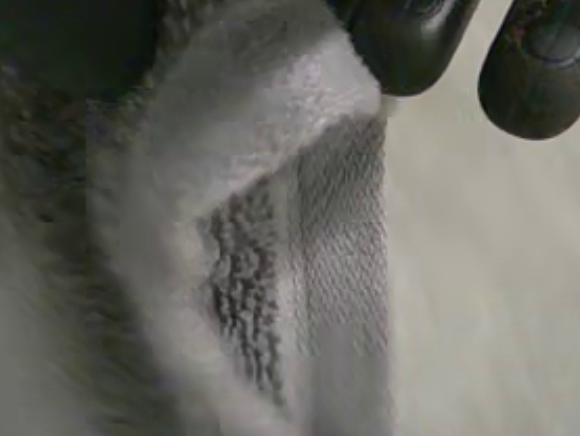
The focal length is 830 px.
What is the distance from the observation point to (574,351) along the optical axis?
2.094 ft

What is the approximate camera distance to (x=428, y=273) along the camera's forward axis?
645 mm

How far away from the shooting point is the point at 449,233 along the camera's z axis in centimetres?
63.1

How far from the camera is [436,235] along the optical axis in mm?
633

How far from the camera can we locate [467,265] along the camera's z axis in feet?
2.084

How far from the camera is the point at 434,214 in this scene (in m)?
0.628

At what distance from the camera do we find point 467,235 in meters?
0.628

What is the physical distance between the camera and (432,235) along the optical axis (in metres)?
0.634
